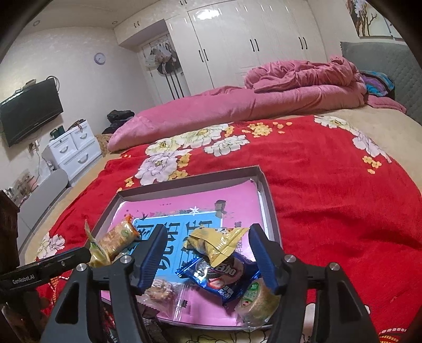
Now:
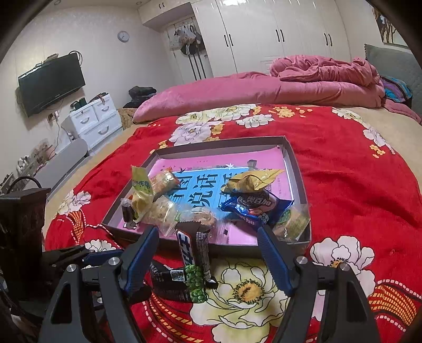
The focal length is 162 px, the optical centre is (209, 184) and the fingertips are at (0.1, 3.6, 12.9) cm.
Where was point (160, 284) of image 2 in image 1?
out of view
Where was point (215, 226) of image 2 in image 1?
[172, 296]
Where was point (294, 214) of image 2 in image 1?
[262, 293]
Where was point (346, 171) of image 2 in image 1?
[338, 204]
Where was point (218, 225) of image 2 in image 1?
[177, 293]
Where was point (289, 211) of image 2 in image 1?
[257, 286]
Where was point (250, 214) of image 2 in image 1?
[210, 286]
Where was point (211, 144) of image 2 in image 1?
[175, 183]
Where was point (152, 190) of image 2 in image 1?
[105, 251]
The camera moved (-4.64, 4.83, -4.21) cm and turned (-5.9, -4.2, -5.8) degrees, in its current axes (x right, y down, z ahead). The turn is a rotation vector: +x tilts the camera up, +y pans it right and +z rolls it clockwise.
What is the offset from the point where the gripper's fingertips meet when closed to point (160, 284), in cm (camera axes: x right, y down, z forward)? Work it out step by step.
Match in image 1: out of view, so can't triangulate
Depth ≈ 14.3 cm
Right of the camera ≈ -5.1 cm
Down from the camera ≈ 10.5 cm
From the fingertips = (right, down, depth) - fingertips = (-5.1, 10.5, 14.3) - (0.1, 3.6, 12.9) = (-5.2, 6.9, 1.4) cm
Between the fingers? no
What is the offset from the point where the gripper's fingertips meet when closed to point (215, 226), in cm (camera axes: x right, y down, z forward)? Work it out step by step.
Match in image 1: (172, 296)
Lens distortion: too large to triangulate
Depth ≈ 19.5 cm
Right of the camera = (x - centre x) · depth / focal length = (215 - 209) · 19.5 / 162 = 0.7 cm
Down from the camera = (y - centre y) · depth / focal length = (226 - 184) · 19.5 / 162 = 5.1 cm
From the fingertips = (right, down, depth) - fingertips = (0.7, 5.1, 19.5) - (0.1, 3.6, 12.9) = (0.6, 1.5, 6.6) cm
Between the fingers? no
